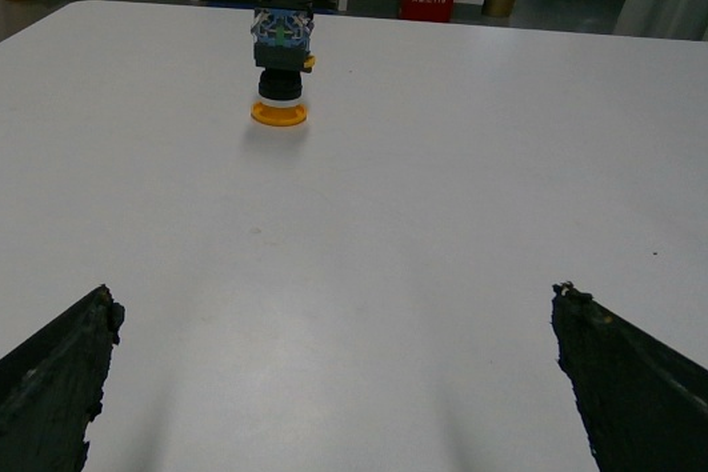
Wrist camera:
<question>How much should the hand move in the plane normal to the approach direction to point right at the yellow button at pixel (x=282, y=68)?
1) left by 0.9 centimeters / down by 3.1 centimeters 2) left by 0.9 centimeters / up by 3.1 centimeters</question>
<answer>1)</answer>
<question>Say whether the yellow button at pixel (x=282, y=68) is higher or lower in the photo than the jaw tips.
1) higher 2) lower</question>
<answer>1)</answer>
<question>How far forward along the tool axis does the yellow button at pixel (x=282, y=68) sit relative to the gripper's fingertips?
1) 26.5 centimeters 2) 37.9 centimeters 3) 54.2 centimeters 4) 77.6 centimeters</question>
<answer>1)</answer>
